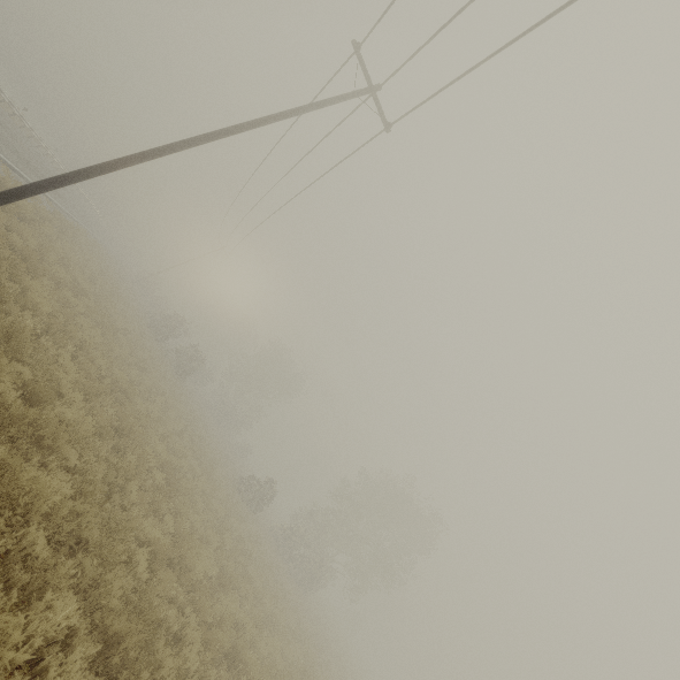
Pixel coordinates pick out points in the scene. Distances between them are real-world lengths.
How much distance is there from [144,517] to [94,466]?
6.98 feet

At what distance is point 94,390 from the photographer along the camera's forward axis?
32.0ft

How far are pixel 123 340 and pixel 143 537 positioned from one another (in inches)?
498

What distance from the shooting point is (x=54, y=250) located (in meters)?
14.5

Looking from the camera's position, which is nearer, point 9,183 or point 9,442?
point 9,442

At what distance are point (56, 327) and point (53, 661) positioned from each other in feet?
26.2

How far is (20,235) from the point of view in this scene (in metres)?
12.1

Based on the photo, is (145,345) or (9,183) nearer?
(9,183)

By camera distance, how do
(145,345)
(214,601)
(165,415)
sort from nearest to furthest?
1. (214,601)
2. (165,415)
3. (145,345)

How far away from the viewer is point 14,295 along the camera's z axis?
8.82 metres

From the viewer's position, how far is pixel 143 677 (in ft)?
16.6

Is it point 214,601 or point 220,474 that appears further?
point 220,474

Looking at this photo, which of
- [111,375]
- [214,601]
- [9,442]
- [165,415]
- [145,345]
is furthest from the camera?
[145,345]

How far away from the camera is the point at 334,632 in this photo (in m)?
33.8

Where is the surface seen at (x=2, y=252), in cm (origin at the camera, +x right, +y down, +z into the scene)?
(-877, -229, 980)

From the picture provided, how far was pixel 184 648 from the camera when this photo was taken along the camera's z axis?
21.0 ft

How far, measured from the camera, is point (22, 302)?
893cm

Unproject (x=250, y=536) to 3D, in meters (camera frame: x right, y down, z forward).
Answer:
(-5.08, 11.15, 21.38)
